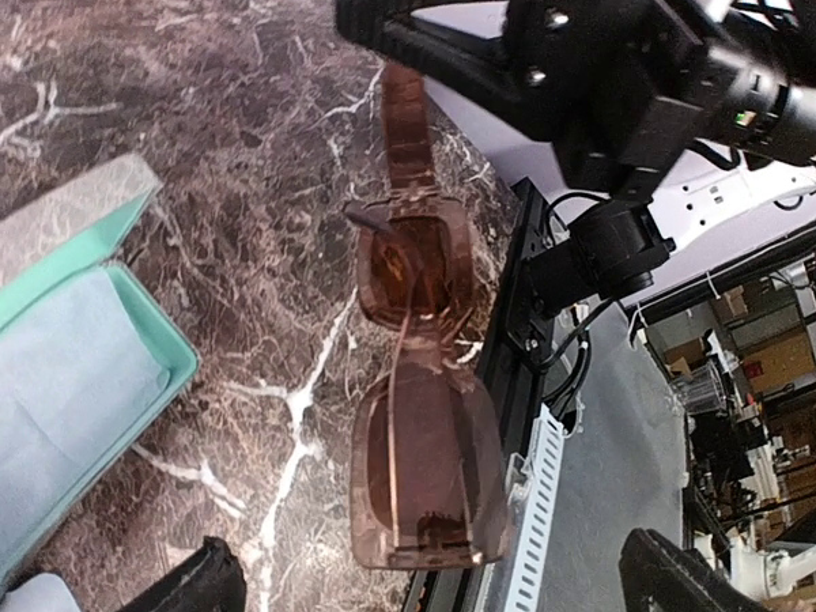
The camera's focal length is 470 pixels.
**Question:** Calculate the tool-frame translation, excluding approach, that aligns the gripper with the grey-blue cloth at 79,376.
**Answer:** 14.7 cm to the left / 0.2 cm up.

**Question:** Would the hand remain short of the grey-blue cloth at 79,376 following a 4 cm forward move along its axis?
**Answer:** Yep.

